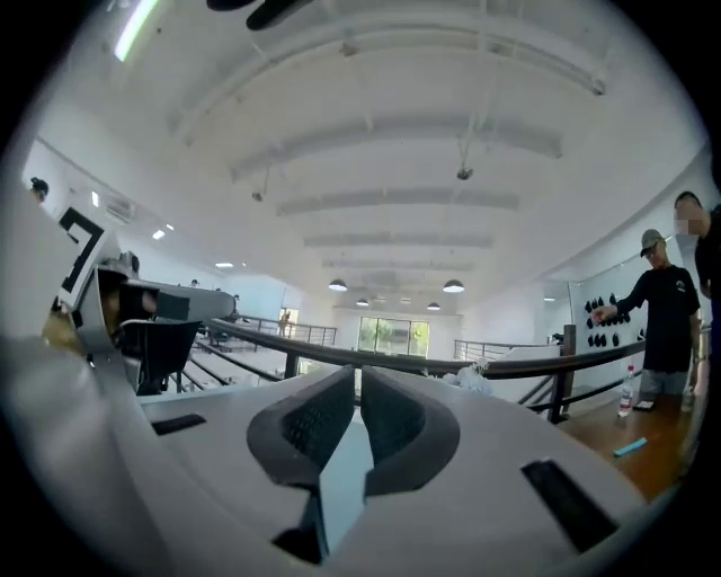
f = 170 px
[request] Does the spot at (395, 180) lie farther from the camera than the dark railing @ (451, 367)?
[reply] Yes.
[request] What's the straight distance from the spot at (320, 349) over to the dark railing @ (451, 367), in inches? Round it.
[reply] 23 inches.
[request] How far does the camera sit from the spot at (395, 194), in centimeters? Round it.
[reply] 298 centimeters.
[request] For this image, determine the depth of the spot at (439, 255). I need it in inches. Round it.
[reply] 174 inches.
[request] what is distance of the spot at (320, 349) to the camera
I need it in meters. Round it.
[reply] 0.77 meters.
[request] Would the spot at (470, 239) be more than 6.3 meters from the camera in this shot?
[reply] No.
